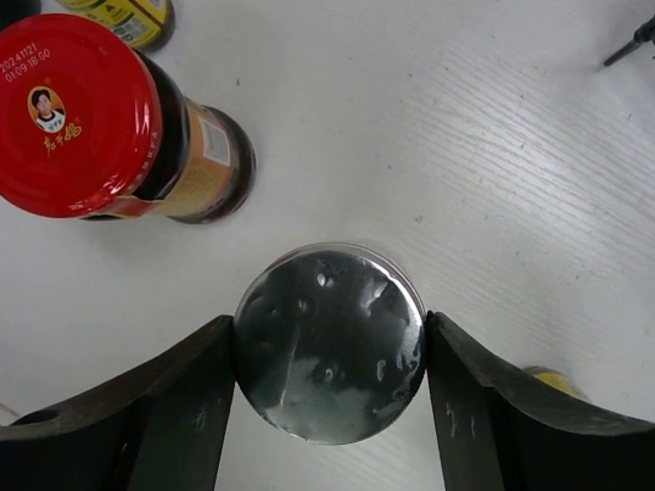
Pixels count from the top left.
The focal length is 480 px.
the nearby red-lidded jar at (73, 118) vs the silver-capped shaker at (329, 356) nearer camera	the silver-capped shaker
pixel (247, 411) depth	11.5 inches
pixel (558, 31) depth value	10.5 inches
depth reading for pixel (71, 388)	12.0 inches
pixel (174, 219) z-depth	11.0 inches
